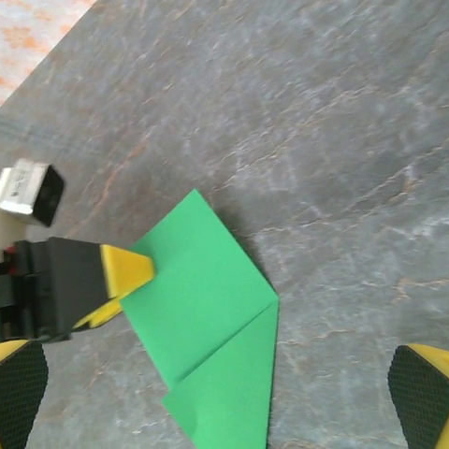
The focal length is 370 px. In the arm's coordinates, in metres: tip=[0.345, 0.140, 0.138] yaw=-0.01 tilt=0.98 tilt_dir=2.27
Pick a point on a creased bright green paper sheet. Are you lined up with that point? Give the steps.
Creased bright green paper sheet: at (204, 318)
Going straight down, the gripper lands at: (392, 333)
Gap right in the picture ≈ -0.108 m
Gap up in the picture ≈ 0.006 m
Picture right, in the arm's axes = (cos(yaw), sin(yaw)) = (cos(-0.01), sin(-0.01)) = (1.000, -0.010)
Picture up, in the arm's axes = (-sin(yaw), cos(yaw)) = (0.010, 1.000)
Move = gap right × picture right + gap up × picture up = -0.108 × (1.000, -0.010) + 0.006 × (0.010, 1.000) = (-0.108, 0.007) m
New position = tip + move = (0.345, 0.140) + (-0.108, 0.007) = (0.237, 0.147) m
Length of the move = √((-0.108)² + 0.007²) = 0.108 m
Lined up (within 0.02 m)? 0.108 ≥ 0.02, so no
